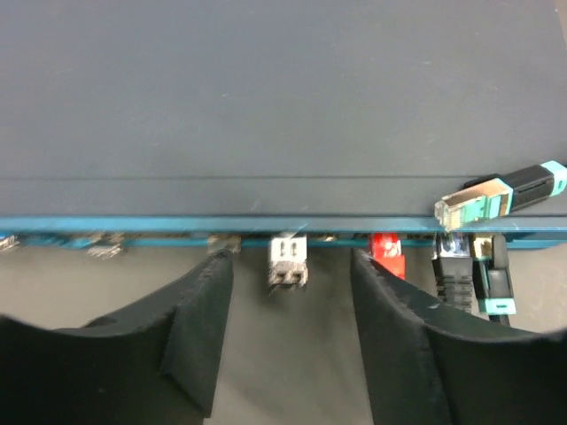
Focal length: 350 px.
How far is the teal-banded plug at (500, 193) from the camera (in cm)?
12.5
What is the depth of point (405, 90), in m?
0.147
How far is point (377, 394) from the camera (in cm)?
10.8
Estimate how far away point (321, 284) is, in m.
0.165
